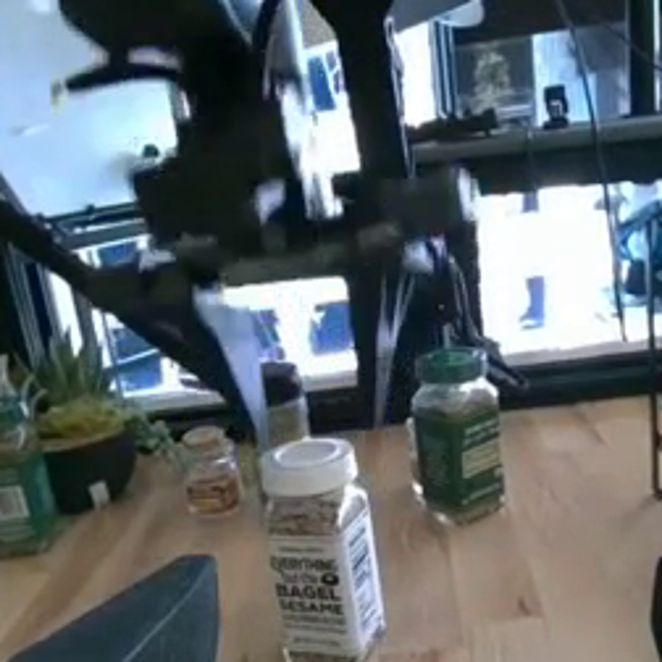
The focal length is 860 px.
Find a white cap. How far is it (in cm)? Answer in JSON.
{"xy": [306, 466], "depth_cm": 38.8}
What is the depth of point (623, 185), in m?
1.007
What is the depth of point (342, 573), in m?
0.400
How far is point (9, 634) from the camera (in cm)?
49.6
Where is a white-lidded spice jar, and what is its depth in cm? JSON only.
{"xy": [324, 555], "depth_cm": 39.6}
